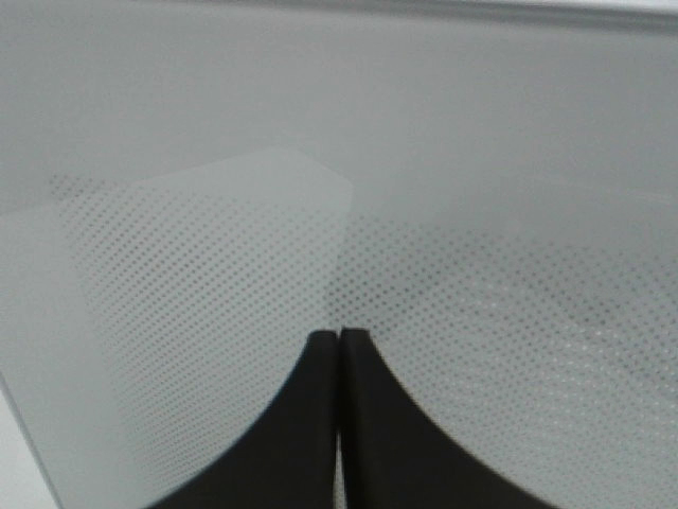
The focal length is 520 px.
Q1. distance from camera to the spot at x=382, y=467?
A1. 67 mm from the camera.

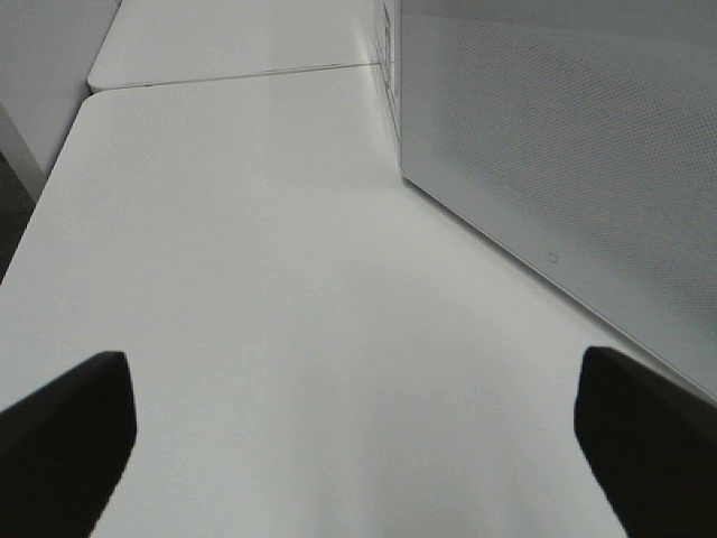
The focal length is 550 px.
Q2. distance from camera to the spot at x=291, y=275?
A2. 464 mm from the camera.

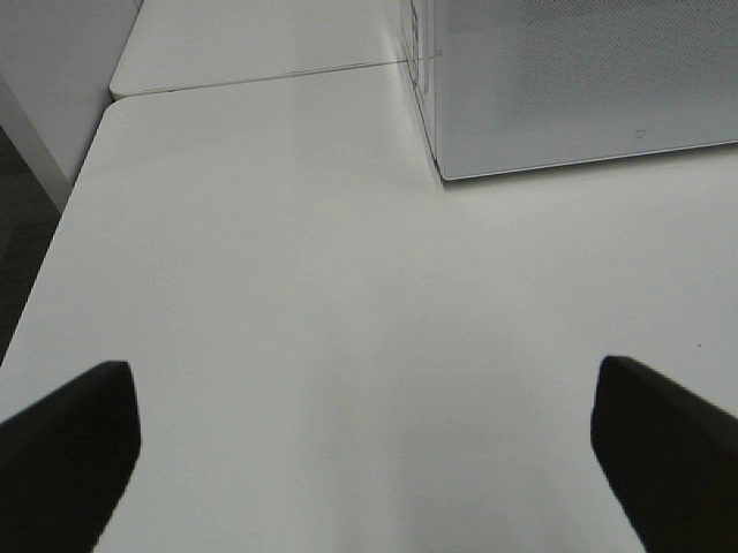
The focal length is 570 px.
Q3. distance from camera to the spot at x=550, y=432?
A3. 366 mm from the camera.

